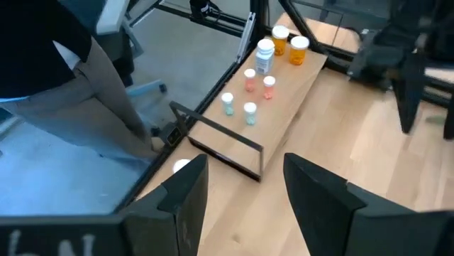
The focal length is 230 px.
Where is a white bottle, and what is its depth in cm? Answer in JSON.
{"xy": [265, 45], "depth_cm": 56.7}
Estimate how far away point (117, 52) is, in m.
1.080
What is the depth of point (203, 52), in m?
1.950
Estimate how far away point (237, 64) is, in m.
0.723
